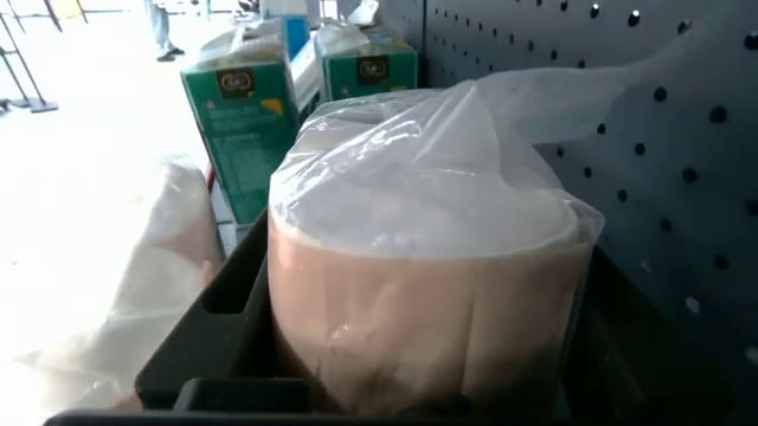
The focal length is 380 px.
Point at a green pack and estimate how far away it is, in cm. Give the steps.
Position in the image: (370, 70)
Endpoints: (322, 68), (417, 54)
Apparent size = sqrt((417 - 322)^2 + (68 - 54)^2) = 96 px
Actual size ≈ 10.4 cm
Depth = focal length * actual size / apparent size = 380 * 10.4 / 96 = 41.2 cm
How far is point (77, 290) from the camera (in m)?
0.15
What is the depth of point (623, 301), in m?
0.09
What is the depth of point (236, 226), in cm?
48.6
